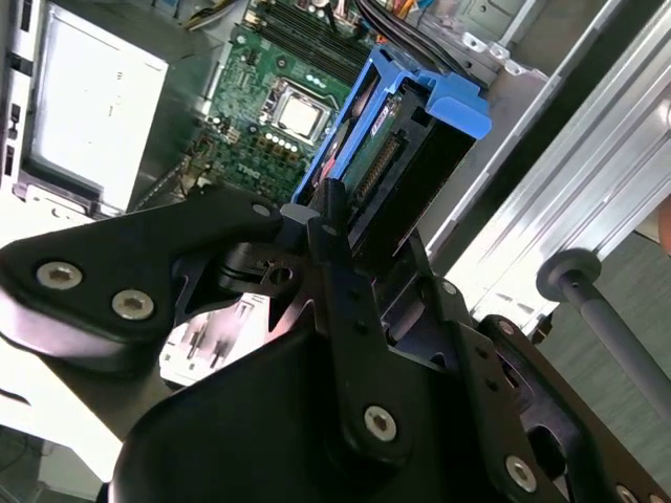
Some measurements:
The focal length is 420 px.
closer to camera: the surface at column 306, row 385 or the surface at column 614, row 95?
surface at column 306, row 385
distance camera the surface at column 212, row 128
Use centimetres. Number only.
44.3
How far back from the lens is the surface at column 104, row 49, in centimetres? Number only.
27.7
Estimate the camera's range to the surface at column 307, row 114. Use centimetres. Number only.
42.8
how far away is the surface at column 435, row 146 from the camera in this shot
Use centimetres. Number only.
12.6
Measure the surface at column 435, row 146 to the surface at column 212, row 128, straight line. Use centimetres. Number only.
36.9
